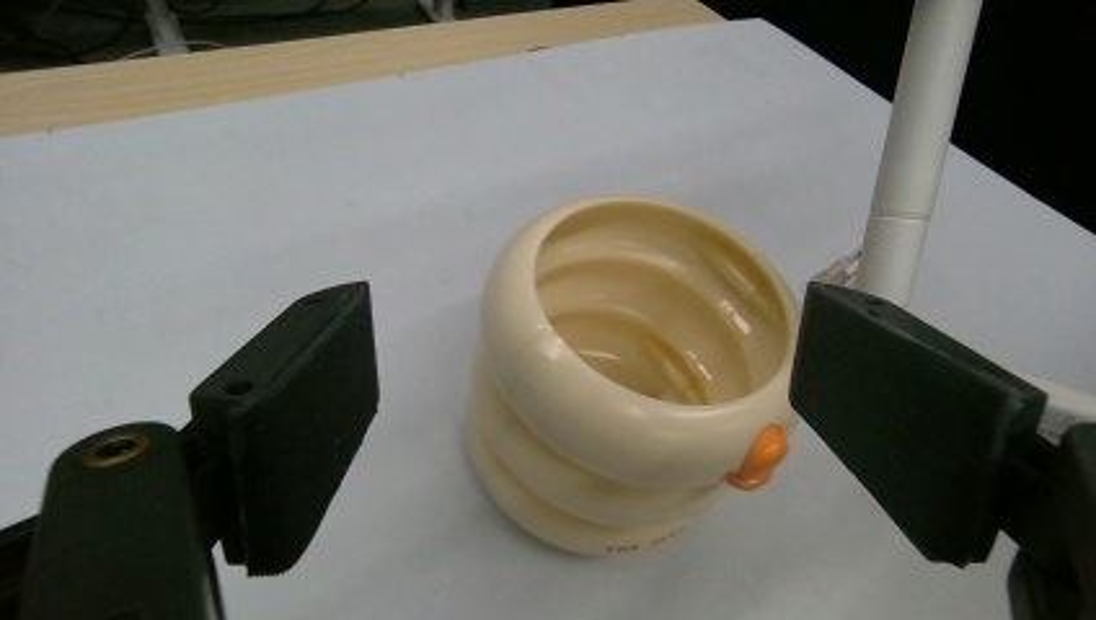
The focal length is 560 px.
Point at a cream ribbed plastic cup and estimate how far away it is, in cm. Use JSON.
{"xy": [642, 316], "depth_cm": 23.4}
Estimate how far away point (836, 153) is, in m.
0.428
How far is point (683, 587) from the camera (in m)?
0.210
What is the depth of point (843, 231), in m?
0.367
